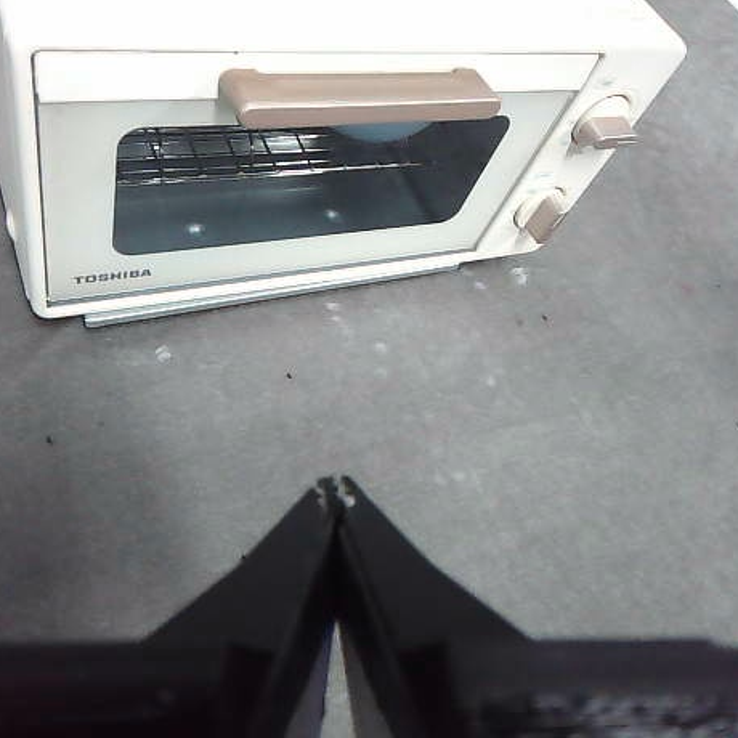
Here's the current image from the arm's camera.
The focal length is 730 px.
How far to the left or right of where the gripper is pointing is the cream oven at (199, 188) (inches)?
Probably 2.7 inches to the left.
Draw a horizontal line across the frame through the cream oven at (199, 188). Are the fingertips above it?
No.
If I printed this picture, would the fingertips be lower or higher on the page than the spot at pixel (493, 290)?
The fingertips are lower in the picture.
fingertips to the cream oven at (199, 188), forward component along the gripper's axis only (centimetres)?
27.1 centimetres or so.
